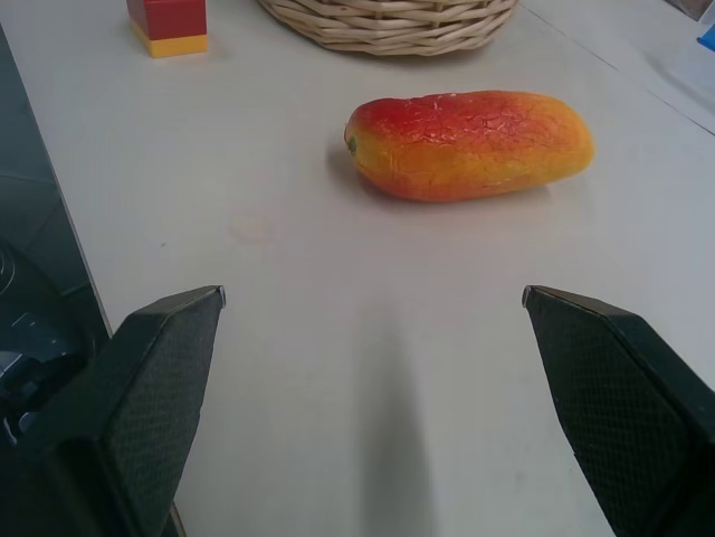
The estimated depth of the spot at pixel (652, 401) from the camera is 6.2 cm.
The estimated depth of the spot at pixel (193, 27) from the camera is 24.2 cm.
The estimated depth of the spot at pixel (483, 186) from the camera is 19.0 cm.
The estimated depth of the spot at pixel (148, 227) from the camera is 17.6 cm.
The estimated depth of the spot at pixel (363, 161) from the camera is 18.4 cm.
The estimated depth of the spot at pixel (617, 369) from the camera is 6.9 cm.
